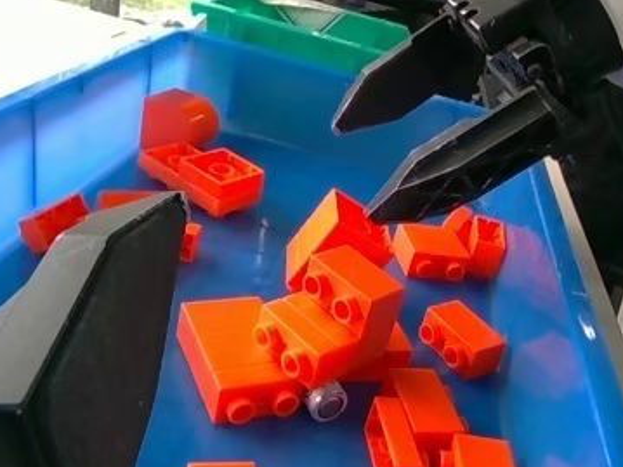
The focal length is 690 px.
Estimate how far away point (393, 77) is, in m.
0.304
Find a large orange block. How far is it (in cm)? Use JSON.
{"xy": [243, 388], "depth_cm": 22.1}
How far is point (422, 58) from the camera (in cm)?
29.7
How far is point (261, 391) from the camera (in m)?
0.226
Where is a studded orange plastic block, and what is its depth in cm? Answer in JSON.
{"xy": [467, 344], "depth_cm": 27.2}
